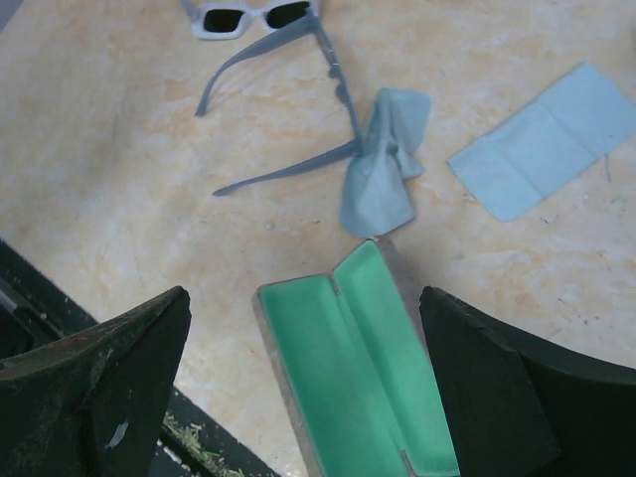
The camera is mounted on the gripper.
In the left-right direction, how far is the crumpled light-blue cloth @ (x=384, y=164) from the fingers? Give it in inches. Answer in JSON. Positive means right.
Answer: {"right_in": 2.2}
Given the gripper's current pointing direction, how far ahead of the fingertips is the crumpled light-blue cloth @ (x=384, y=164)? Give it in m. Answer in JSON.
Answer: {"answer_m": 0.164}
